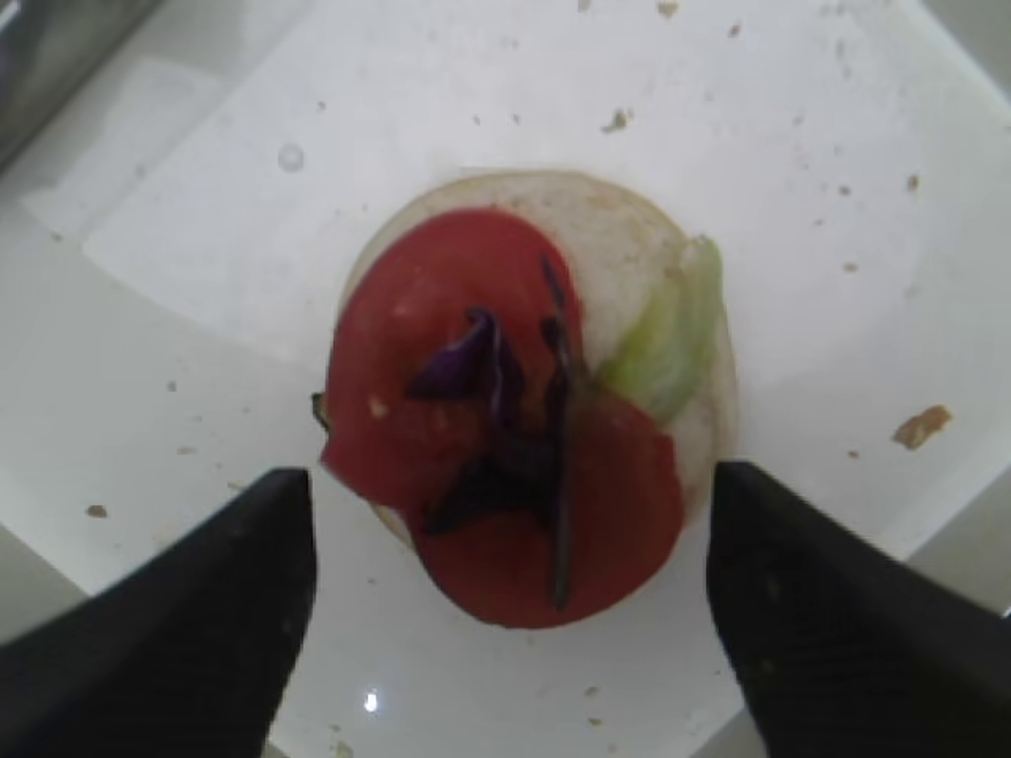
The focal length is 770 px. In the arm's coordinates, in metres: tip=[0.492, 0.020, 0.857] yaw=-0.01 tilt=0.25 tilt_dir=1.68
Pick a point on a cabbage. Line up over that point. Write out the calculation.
Cabbage: pixel (501, 435)
Spot straight below the gripper: (516, 460)
Gap right in the picture ≈ -0.002 m
Gap up in the picture ≈ 0.005 m
Picture right, in the arm's axes = (cos(yaw), sin(yaw)) = (cos(-0.01), sin(-0.01)) = (1.000, -0.010)
Picture up, in the arm's axes = (-sin(yaw), cos(yaw)) = (0.010, 1.000)
Move = gap right · picture right + gap up · picture up = -0.002 · (1.000, -0.010) + 0.005 · (0.010, 1.000) = (-0.002, 0.005) m
New position = tip + move = (0.492, 0.020) + (-0.002, 0.005) = (0.490, 0.025) m
Distance to move = √((-0.002)² + 0.005²) = 0.005 m
Lined up to begin with (within 0.02 m)? 0.005 < 0.02, so yes
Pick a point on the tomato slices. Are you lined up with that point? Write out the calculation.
Tomato slices: pixel (493, 566)
Spot straight below the gripper: (516, 460)
Gap right in the picture ≈ -0.005 m
Gap up in the picture ≈ -0.023 m
Picture right, in the arm's axes = (cos(yaw), sin(yaw)) = (cos(-0.01), sin(-0.01)) = (1.000, -0.010)
Picture up, in the arm's axes = (-sin(yaw), cos(yaw)) = (0.010, 1.000)
Move = gap right · picture right + gap up · picture up = -0.005 · (1.000, -0.010) + (-0.023) · (0.010, 1.000) = (-0.005, -0.023) m
New position = tip + move = (0.492, 0.020) + (-0.005, -0.023) = (0.487, -0.003) m
Distance to move = √((-0.005)² + (-0.023)²) = 0.024 m
Lined up (within 0.02 m)? 0.024 ≥ 0.02, so no
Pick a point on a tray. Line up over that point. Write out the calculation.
Tray: pixel (820, 190)
Spot straight below the gripper: (516, 460)
Gap right in the picture ≈ 0.067 m
Gap up in the picture ≈ 0.055 m
Picture right, in the arm's axes = (cos(yaw), sin(yaw)) = (cos(-0.01), sin(-0.01)) = (1.000, -0.010)
Picture up, in the arm's axes = (-sin(yaw), cos(yaw)) = (0.010, 1.000)
Move = gap right · picture right + gap up · picture up = 0.067 · (1.000, -0.010) + 0.055 · (0.010, 1.000) = (0.068, 0.054) m
New position = tip + move = (0.492, 0.020) + (0.068, 0.054) = (0.560, 0.074) m
Distance to move = √(0.068² + 0.054²) = 0.087 m
Lined up to begin with (within 0.02 m)? 0.087 ≥ 0.02, so no
